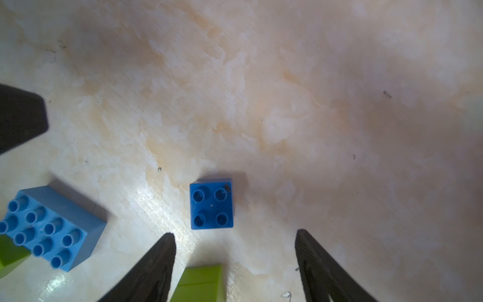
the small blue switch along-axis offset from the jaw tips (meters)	Not in the image
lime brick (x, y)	<200, 281>
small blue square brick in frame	Yep
